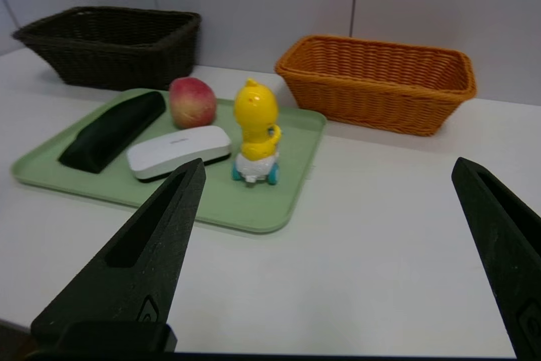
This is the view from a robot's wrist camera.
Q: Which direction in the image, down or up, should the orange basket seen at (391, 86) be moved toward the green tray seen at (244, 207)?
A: down
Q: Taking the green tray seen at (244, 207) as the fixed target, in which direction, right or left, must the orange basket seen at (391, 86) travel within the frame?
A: left
